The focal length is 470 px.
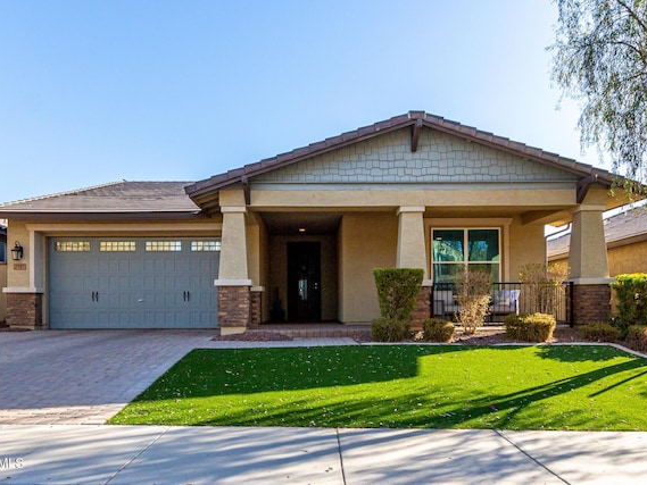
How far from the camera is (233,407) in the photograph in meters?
5.47

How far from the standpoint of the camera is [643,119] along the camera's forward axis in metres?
7.82

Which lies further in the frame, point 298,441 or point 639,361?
point 639,361

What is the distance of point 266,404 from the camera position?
557 centimetres

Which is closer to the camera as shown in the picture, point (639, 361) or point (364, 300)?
point (639, 361)

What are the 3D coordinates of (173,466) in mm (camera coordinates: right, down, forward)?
(-1231, 1836, 3832)

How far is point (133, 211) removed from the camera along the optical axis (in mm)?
13078

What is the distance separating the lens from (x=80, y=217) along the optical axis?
13009 millimetres

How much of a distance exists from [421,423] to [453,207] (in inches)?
309

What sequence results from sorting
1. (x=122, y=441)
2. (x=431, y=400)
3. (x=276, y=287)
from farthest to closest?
1. (x=276, y=287)
2. (x=431, y=400)
3. (x=122, y=441)

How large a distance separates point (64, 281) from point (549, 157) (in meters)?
13.8

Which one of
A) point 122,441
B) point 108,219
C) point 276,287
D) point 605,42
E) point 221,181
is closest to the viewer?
point 122,441

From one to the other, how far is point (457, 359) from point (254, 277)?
641cm

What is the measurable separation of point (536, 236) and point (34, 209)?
14.6m

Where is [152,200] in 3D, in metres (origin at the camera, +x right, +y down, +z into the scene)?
(-5.28, -1.30, 14.43)

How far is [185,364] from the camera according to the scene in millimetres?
7946

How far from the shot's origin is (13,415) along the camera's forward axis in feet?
16.9

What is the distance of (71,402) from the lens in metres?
5.66

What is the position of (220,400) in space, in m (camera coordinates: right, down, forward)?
(-1.27, 1.94, 5.76)

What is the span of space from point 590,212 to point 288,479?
36.2 feet

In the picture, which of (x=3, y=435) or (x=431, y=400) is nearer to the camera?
(x=3, y=435)

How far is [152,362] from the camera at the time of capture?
820 cm

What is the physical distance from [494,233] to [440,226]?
1.68 meters
